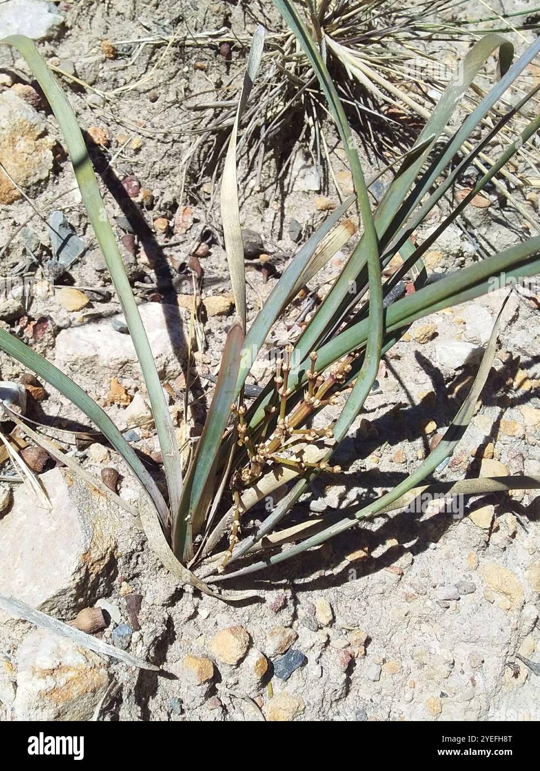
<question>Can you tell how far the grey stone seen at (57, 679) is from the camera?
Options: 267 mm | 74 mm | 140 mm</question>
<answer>267 mm</answer>
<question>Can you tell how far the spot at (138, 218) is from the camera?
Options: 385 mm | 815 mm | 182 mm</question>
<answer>385 mm</answer>
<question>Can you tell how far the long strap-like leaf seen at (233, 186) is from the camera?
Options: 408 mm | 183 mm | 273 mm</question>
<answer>273 mm</answer>
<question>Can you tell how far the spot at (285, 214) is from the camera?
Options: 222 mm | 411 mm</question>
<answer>411 mm</answer>
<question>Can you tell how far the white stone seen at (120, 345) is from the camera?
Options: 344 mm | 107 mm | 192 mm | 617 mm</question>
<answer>344 mm</answer>
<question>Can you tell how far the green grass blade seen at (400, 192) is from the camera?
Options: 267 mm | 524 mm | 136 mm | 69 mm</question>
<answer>267 mm</answer>
